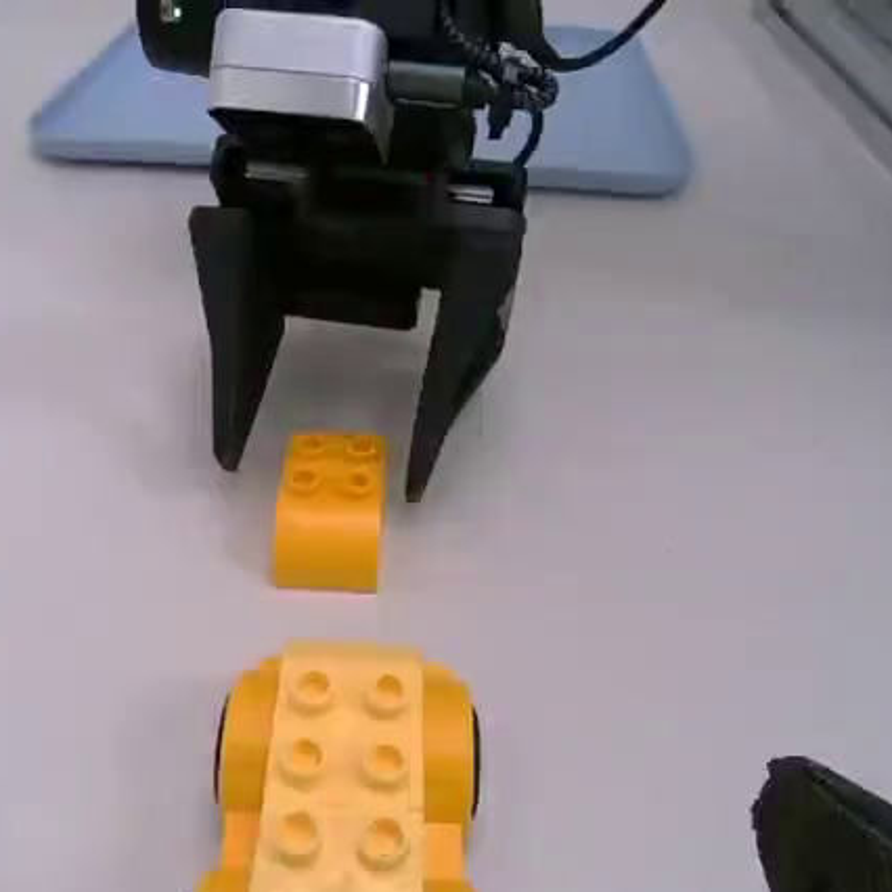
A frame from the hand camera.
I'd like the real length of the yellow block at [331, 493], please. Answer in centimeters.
5.1 cm, roughly.
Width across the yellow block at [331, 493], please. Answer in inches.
Maybe 1.2 in.
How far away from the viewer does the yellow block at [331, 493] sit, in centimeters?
Approximately 24.5 cm.
